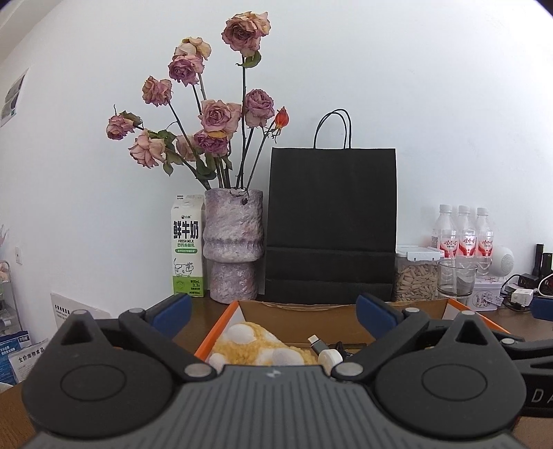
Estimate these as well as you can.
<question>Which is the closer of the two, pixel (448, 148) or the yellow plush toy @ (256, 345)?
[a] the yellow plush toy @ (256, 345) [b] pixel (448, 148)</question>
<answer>[a]</answer>
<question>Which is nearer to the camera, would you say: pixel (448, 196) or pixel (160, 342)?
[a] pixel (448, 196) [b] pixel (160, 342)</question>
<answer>[b]</answer>
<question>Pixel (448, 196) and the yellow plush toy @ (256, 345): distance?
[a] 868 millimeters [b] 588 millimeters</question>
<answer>[b]</answer>
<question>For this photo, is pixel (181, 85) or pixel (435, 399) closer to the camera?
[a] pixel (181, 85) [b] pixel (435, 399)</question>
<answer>[b]</answer>
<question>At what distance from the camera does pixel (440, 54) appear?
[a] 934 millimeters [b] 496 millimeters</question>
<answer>[b]</answer>
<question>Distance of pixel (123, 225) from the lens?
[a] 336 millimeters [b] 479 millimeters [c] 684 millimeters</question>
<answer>[c]</answer>
